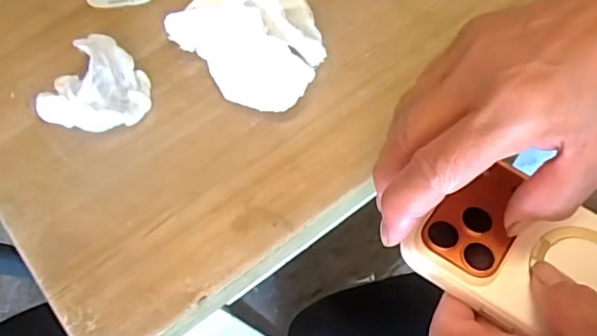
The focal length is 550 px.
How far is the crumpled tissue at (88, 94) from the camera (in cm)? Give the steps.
Edge pixels: (36, 97), (152, 97)
Physical size ≈ 6.1 cm
Size in the image = 152 - 36 = 116 px
Depth = focal length * physical size / size in the image = 550 * 6.1 / 116 = 28.9 cm
